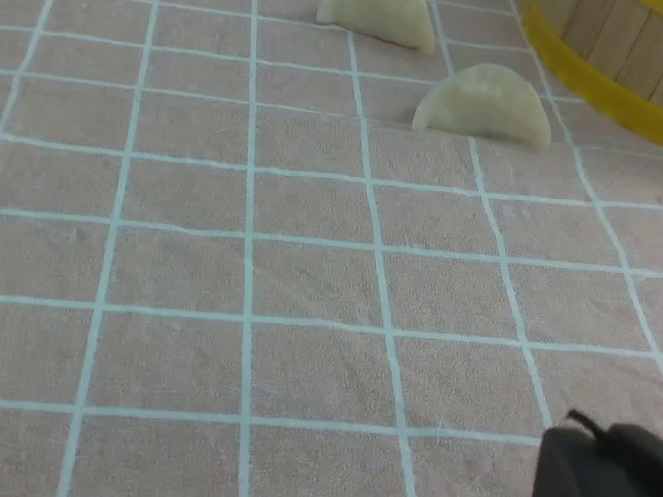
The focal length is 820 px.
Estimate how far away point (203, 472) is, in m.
0.238
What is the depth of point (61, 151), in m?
0.325
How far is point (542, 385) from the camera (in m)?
0.282
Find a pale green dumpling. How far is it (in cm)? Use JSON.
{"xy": [481, 103], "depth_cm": 37.7}
